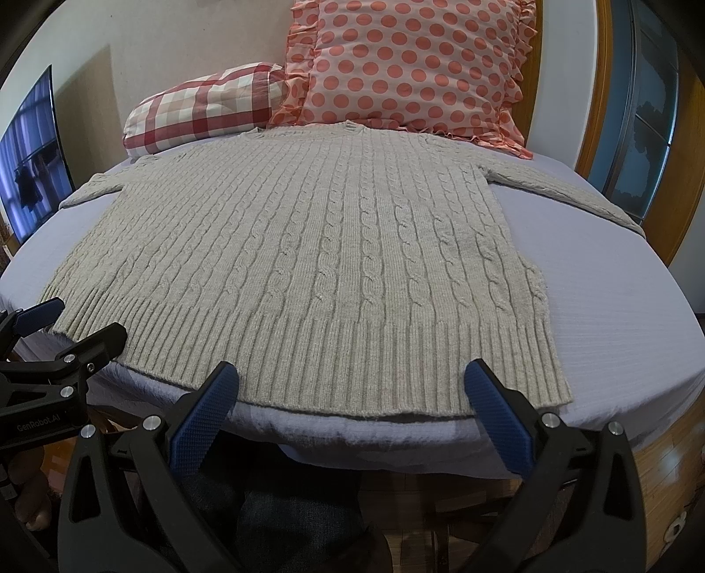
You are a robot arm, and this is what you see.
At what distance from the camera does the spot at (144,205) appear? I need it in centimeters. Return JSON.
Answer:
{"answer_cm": 24}
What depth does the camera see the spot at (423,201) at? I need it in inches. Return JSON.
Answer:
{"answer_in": 9}
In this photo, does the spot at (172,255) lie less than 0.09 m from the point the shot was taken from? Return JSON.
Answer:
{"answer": false}
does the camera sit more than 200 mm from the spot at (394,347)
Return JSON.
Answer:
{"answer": false}
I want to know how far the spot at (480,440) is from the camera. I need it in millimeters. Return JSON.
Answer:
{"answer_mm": 95}
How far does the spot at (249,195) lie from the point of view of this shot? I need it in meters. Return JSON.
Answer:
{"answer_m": 0.23}
